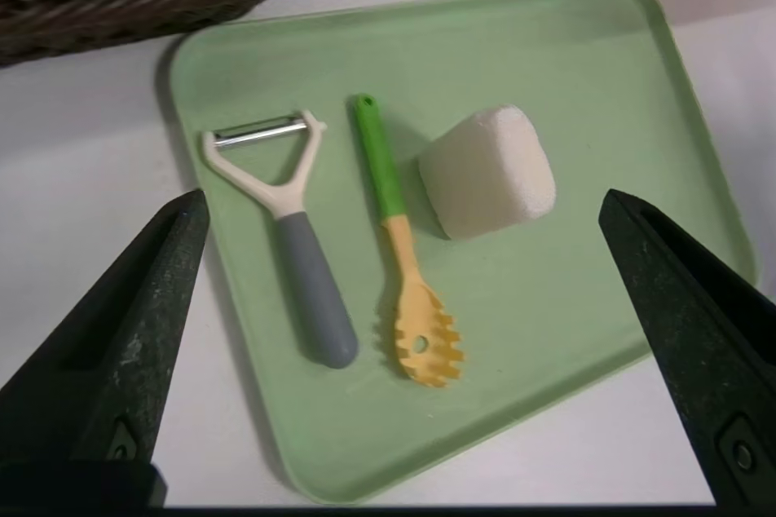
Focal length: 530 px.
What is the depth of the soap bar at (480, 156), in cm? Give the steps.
Physical span ≈ 5.8 cm
Edges: (466, 118), (505, 226)
Span in the image = √((505 - 466)² + (226 - 118)²) = 115 px
Distance from the camera = focal length · physical span / span in the image = 530 · 5.8 / 115 = 26.7 cm
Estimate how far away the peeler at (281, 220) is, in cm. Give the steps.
Physical span ≈ 12.2 cm
Edges: (260, 121), (307, 334)
Span in the image = √((307 - 260)² + (334 - 121)²) = 218 px
Distance from the camera = focal length · physical span / span in the image = 530 · 12.2 / 218 = 29.7 cm
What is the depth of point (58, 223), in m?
0.260
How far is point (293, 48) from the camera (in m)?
0.316
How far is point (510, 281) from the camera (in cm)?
33.7
